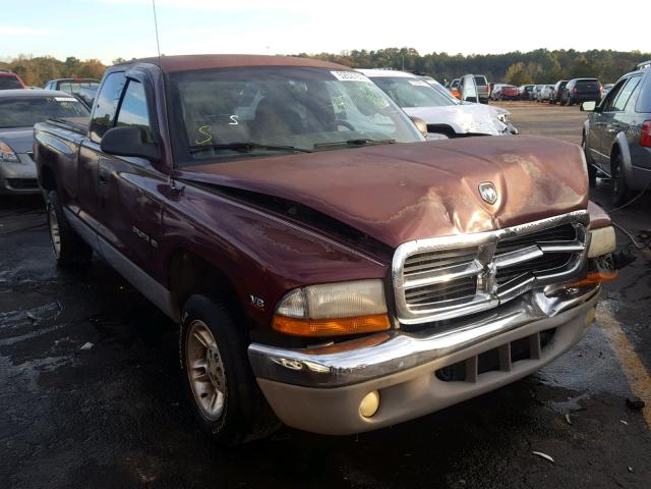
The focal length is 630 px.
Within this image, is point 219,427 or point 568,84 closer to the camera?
point 219,427

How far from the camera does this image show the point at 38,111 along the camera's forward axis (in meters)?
10.5

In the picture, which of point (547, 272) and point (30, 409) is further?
point (30, 409)

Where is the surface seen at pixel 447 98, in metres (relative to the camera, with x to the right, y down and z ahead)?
(2.10, -2.52, 10.86)

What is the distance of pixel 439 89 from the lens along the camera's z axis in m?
11.4

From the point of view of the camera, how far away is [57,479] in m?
2.87

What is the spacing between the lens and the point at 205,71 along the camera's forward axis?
3898mm

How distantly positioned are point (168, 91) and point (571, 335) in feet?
8.55

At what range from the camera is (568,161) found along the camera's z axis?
3100mm

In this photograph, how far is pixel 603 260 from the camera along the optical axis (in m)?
3.35

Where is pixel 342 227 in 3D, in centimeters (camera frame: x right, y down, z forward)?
(7, -7, 253)

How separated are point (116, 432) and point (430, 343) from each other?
1.81 m

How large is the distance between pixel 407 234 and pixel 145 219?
1770mm

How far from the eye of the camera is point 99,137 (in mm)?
4742

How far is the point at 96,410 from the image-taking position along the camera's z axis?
350cm

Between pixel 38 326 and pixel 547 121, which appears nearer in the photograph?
pixel 38 326

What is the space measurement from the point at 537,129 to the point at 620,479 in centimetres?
1969

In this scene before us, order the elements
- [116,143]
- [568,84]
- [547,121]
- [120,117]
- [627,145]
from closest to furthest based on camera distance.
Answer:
[116,143] < [120,117] < [627,145] < [547,121] < [568,84]

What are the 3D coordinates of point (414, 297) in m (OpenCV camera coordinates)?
(0.36, 0.21, 2.52)

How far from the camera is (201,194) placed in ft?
10.1

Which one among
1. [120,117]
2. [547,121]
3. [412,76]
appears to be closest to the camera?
[120,117]

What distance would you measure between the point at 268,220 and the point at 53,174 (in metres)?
4.18

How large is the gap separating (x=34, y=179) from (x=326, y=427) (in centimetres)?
826
